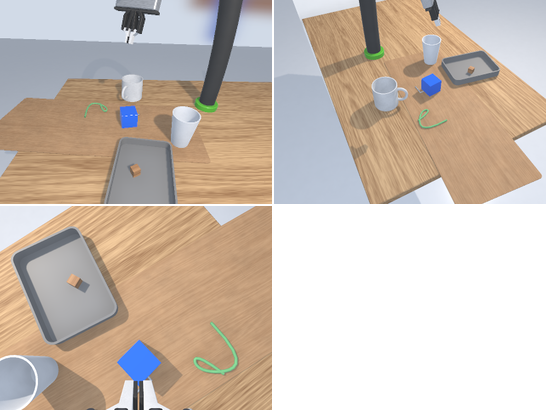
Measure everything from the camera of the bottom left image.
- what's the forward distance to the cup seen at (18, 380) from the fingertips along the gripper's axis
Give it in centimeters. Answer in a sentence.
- The along-axis distance from the fingertips to the cup seen at (18, 380) works out to 20.3 centimeters.
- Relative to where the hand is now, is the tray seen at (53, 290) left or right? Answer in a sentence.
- For alignment with the tray seen at (53, 290), the direction of travel is left.
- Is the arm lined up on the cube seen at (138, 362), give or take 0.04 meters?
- No
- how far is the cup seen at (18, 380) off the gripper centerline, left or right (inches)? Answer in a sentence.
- I need to move sideways to line up with the cup seen at (18, 380), and the move is 8.1 inches to the left.
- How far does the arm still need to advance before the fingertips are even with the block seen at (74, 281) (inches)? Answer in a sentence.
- Projected onto the approach axis, the distance from the fingertips to the block seen at (74, 281) comes to 11.0 inches.
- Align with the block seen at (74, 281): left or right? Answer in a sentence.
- To grasp the block seen at (74, 281), the jaws have to slide left.
